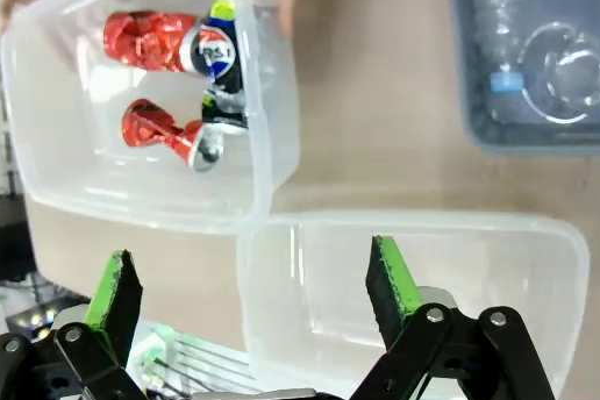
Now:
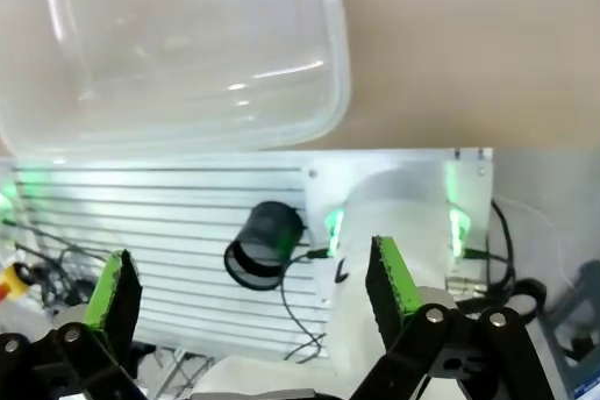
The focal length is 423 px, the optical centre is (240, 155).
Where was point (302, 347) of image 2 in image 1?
out of view
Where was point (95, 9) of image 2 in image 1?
[349, 266]
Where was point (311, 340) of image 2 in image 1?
out of view
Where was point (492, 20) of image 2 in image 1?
out of view
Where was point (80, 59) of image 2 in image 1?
[320, 299]
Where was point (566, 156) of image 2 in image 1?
out of view
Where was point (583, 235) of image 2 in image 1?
out of view
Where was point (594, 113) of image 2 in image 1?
out of view
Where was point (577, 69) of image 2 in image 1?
out of view
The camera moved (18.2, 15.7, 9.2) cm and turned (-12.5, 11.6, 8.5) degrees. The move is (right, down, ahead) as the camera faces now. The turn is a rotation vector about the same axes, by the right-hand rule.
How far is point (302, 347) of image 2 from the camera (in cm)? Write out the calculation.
In image 1: out of view, so can't triangulate
Depth by eye: about 68.3 cm
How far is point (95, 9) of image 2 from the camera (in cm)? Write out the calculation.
In image 1: (349, 266)
Lens distortion: too large to triangulate
Depth by eye: about 39.4 cm
